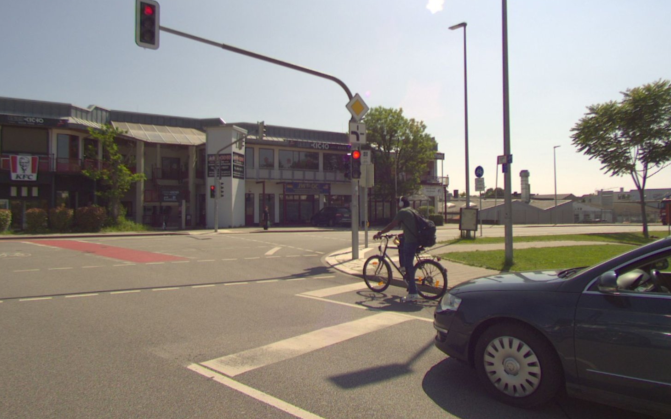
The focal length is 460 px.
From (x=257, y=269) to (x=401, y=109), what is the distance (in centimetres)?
3473

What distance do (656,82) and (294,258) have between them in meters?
24.8

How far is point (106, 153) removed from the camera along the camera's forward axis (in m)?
37.0

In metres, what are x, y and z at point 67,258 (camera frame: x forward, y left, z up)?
(12.97, 7.65, -1.37)

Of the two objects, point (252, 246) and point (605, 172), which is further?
point (605, 172)

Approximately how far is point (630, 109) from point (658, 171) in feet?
14.7

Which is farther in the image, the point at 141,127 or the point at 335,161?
the point at 335,161

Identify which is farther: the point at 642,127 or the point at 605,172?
the point at 605,172

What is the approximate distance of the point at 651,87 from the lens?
1016 inches

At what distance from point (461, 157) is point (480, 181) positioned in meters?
1.49

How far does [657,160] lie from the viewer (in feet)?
87.2

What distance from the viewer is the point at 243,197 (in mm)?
37213

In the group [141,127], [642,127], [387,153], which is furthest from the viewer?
[387,153]

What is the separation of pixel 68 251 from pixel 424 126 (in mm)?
33547

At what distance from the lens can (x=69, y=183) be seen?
32225 mm

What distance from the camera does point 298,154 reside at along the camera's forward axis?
1808 inches

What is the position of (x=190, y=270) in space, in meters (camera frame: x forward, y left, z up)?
(10.96, 3.48, -1.42)

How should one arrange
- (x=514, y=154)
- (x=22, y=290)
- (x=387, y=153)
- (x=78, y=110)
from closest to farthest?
(x=22, y=290), (x=514, y=154), (x=78, y=110), (x=387, y=153)

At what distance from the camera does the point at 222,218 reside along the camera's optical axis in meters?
35.2

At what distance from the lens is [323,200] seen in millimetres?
44200

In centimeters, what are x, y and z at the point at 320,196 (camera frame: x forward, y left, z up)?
(4403, 148, 123)

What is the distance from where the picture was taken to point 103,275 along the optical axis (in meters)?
10.0

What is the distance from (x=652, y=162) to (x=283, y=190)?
27.5 meters
